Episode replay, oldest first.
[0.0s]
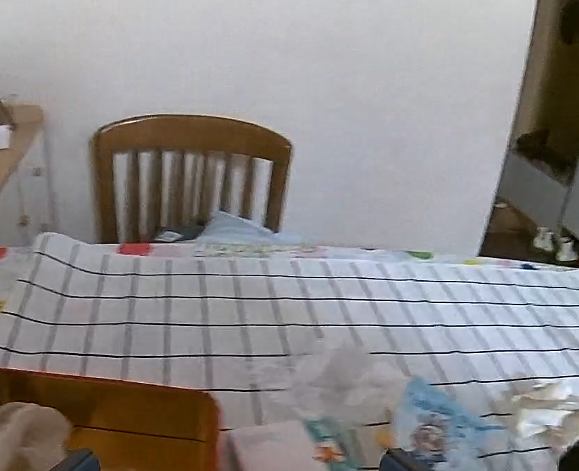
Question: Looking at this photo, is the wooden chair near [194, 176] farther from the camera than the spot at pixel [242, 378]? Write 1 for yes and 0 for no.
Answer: 1

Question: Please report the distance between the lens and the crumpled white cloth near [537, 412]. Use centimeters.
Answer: about 42.0 cm

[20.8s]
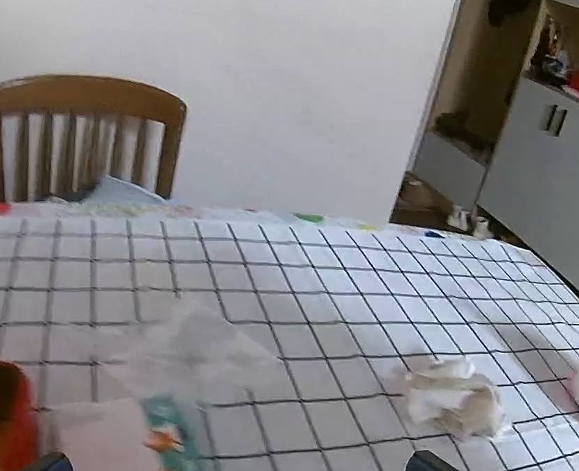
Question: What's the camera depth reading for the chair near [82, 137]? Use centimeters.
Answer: about 109.9 cm

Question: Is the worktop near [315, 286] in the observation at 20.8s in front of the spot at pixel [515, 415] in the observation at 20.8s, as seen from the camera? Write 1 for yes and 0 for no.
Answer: 0

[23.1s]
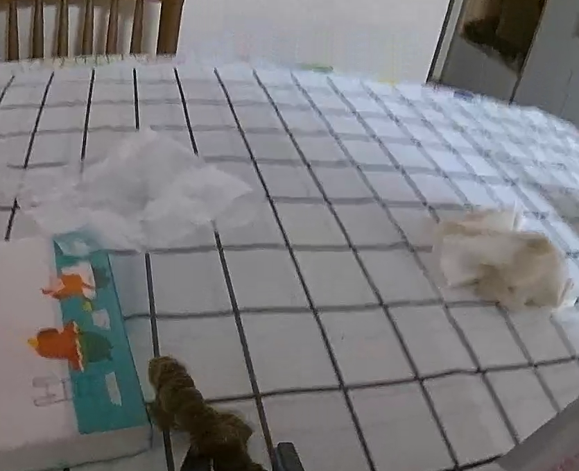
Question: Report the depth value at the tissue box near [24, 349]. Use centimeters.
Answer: about 16.8 cm

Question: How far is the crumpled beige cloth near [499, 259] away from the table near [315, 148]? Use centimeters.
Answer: about 16.4 cm

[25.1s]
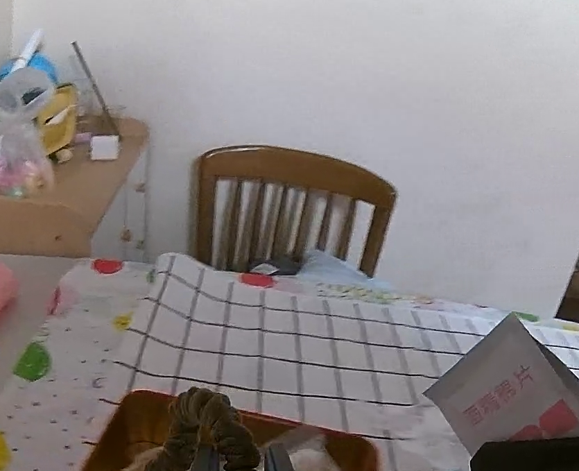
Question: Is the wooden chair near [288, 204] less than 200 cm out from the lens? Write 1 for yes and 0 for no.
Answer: 1

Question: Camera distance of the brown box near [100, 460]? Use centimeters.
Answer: about 28.6 cm

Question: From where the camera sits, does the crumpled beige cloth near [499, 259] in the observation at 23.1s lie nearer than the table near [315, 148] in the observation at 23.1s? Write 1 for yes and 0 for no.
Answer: 1

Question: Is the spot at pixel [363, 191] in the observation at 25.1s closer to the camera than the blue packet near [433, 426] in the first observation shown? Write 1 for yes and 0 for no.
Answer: 0

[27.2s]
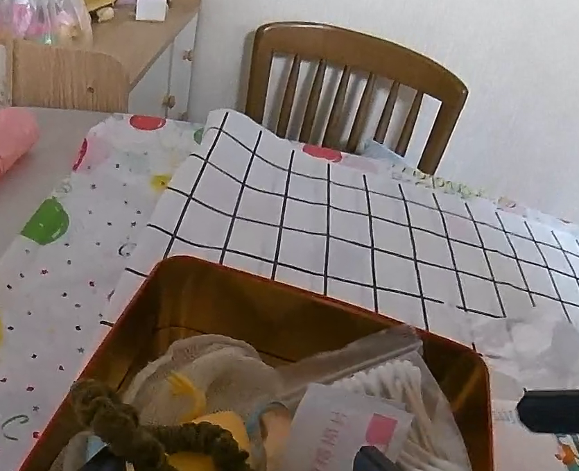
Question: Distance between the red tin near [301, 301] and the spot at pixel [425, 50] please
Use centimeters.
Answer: about 100.5 cm

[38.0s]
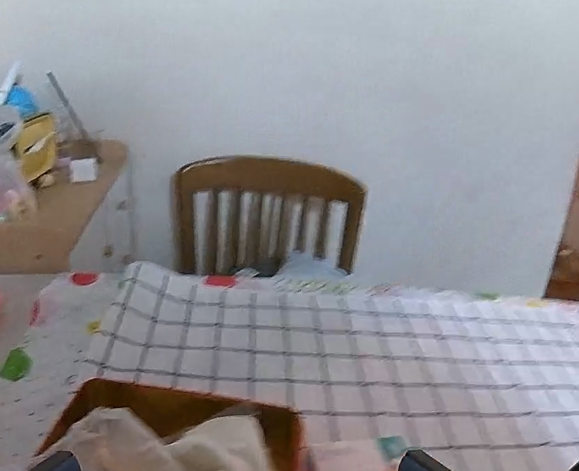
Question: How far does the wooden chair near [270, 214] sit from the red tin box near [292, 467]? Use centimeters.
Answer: about 97.9 cm

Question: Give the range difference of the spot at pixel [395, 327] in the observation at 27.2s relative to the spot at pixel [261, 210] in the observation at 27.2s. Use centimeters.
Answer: about -17.2 cm

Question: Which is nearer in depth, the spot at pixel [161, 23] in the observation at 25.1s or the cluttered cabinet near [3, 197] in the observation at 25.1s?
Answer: the cluttered cabinet near [3, 197] in the observation at 25.1s

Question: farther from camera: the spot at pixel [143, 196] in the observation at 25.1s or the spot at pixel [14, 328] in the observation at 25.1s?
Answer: the spot at pixel [143, 196] in the observation at 25.1s

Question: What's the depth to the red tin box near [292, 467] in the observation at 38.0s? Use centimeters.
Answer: about 33.9 cm

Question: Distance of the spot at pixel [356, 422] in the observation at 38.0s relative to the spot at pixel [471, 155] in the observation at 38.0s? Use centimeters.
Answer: about 107.3 cm

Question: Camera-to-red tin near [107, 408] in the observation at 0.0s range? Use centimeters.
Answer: about 34.7 cm

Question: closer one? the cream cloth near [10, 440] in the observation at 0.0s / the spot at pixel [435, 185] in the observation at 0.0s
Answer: the cream cloth near [10, 440] in the observation at 0.0s

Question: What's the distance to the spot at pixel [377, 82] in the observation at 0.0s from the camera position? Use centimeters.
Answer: about 129.1 cm

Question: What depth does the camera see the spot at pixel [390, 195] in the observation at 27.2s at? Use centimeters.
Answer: about 50.1 cm

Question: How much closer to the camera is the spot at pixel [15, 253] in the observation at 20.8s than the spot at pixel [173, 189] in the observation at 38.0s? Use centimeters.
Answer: 81.1 cm

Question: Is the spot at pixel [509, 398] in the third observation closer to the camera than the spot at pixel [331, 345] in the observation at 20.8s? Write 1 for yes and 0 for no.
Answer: 1

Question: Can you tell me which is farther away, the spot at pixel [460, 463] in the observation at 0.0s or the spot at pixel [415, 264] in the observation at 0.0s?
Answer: the spot at pixel [415, 264] in the observation at 0.0s

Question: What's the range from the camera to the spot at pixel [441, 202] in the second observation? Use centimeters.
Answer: about 300.1 cm

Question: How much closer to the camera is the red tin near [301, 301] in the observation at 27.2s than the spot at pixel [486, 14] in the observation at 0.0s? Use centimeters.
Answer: 99.9 cm

